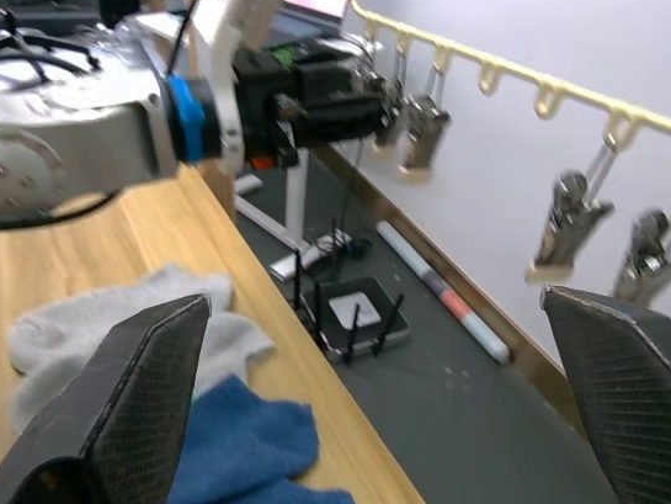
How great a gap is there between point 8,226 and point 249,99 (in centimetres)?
13.6

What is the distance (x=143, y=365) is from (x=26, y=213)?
0.200 meters

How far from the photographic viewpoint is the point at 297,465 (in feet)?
1.083

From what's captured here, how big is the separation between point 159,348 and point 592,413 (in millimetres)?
77

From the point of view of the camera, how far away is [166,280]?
1.484 ft

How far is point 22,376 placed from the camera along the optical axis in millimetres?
380

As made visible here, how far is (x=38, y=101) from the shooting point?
8.76 inches

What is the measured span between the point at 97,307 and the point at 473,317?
3.480ft

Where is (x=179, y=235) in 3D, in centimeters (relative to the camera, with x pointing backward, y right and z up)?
(-54.2, -17.5, 1.8)

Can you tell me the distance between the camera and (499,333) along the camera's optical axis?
1.262m

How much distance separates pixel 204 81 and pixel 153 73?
0.027 m

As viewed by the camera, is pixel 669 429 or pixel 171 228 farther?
pixel 171 228

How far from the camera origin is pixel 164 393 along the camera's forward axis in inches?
3.10

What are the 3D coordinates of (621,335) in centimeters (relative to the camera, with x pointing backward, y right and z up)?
(-7.7, 4.6, -1.3)

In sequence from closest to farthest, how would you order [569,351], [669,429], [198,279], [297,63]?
[669,429], [569,351], [297,63], [198,279]

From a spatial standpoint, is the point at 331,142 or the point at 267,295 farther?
the point at 267,295

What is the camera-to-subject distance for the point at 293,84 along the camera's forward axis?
0.275m

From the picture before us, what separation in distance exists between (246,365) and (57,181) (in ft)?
0.704

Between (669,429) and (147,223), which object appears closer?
(669,429)

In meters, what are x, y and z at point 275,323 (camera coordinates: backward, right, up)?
(-0.449, -0.056, -0.066)

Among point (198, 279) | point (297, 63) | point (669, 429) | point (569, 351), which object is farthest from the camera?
point (198, 279)

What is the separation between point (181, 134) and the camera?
262 mm

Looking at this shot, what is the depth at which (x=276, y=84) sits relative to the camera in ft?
0.883
